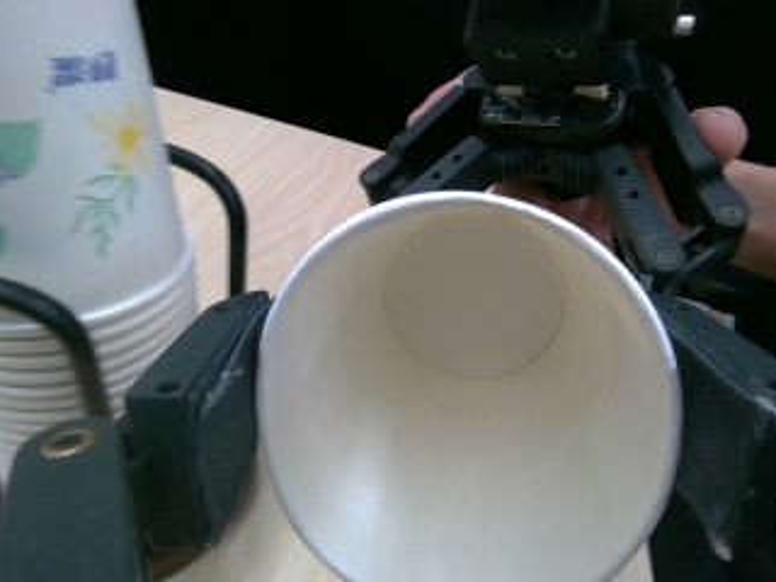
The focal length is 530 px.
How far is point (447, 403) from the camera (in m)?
0.129
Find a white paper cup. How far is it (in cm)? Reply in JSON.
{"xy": [469, 401], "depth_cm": 13.0}
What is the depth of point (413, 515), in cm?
9.6
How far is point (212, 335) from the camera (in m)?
0.082
